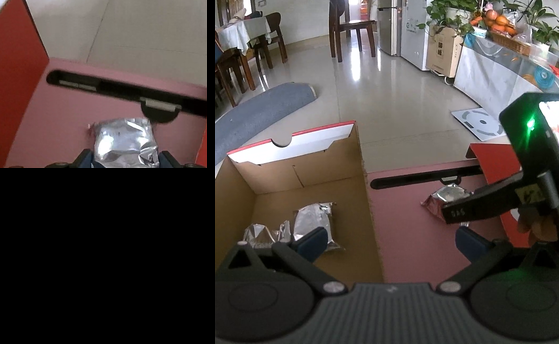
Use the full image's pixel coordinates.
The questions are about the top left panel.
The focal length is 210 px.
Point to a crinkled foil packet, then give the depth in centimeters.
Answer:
(126,149), 13.3 centimeters

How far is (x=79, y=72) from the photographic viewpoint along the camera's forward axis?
0.856ft

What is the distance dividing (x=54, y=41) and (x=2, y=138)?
0.523 meters

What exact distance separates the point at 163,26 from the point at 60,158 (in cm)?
59.9

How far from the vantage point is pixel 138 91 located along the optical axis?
0.775 feet

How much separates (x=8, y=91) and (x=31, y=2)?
77.9cm

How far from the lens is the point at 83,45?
0.654m

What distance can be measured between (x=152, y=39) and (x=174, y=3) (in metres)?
0.243

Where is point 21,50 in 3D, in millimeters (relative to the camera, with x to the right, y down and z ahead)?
(-90, -38, 214)

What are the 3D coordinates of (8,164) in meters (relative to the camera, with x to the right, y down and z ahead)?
(-0.109, 0.087, 0.201)

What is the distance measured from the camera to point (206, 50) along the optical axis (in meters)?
0.603

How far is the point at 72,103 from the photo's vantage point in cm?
23.5

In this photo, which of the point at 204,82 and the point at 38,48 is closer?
the point at 38,48

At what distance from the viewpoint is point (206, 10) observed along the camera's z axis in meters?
0.721

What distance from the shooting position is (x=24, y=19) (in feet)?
0.675

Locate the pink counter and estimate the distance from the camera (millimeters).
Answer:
[67, 113], 229 millimeters

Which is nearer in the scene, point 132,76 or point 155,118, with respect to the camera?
point 155,118

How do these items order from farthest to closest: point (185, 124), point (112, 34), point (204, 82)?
point (112, 34)
point (204, 82)
point (185, 124)

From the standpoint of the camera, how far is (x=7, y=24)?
0.596ft
